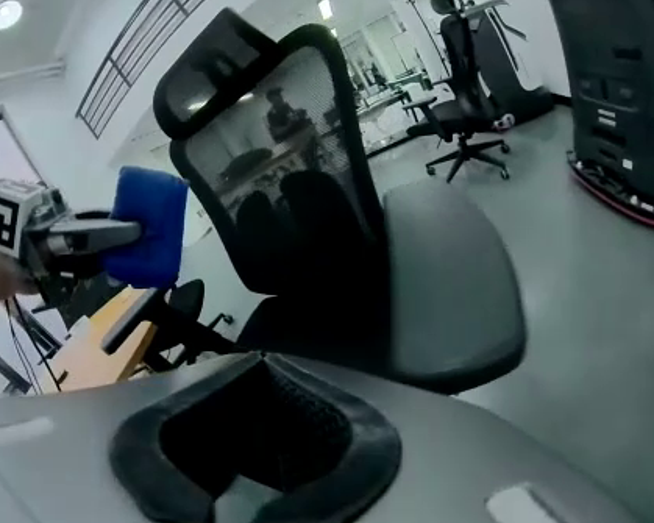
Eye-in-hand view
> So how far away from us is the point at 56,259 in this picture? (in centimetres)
14.3 cm, roughly.
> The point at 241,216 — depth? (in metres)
Roughly 0.545 m from the viewpoint.
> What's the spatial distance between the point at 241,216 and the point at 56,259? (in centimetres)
Somewhere around 42.4 cm.
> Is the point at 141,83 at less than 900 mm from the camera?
no
